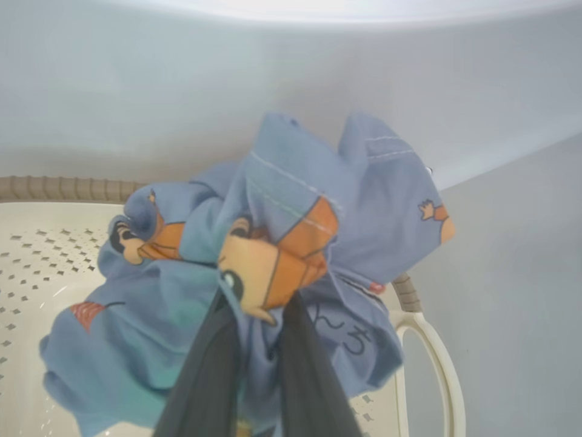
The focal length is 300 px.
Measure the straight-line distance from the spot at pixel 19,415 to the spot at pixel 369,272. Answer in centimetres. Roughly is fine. Roughly 27 centimetres
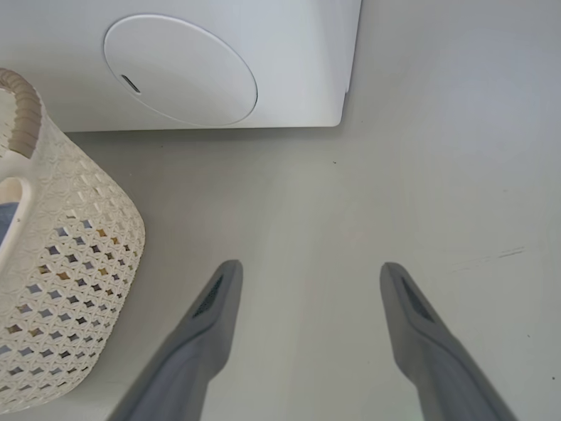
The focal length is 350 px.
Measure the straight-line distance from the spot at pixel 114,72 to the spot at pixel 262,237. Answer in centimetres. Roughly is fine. Roughly 16 centimetres
